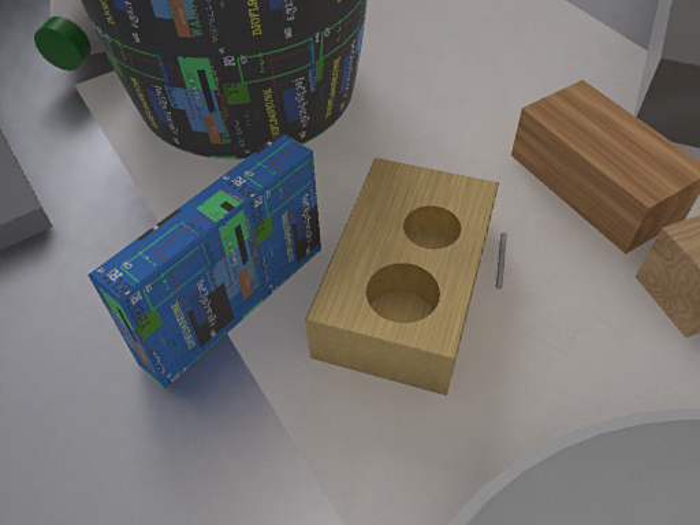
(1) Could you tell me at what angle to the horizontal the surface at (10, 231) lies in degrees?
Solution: 90
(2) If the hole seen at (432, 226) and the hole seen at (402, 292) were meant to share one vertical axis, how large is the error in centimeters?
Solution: 4.0
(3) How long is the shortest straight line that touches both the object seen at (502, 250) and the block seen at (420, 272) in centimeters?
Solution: 0.7
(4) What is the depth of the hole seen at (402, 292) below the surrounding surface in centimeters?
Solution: 2.2
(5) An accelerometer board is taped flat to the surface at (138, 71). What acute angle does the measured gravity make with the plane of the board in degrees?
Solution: 6
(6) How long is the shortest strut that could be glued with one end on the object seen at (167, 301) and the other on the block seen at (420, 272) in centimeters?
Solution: 1.6
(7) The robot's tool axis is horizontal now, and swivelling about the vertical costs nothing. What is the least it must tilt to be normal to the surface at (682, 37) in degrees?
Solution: 90
